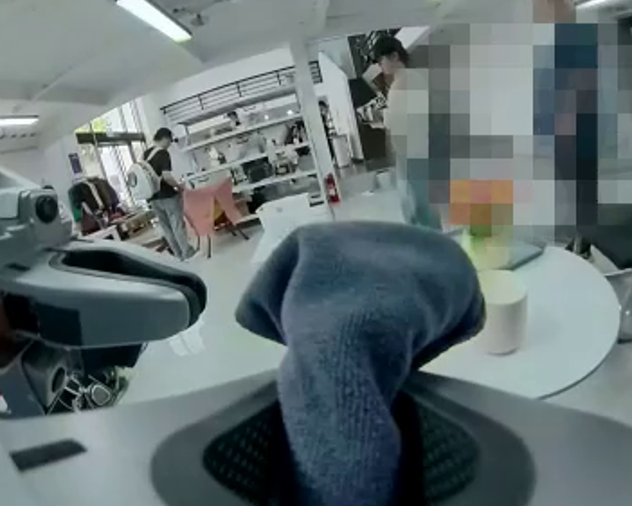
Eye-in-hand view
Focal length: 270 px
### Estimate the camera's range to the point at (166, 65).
around 332 centimeters

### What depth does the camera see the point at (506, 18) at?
around 268 centimeters

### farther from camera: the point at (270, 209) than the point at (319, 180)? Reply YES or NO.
NO

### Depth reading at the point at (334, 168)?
around 390 centimeters

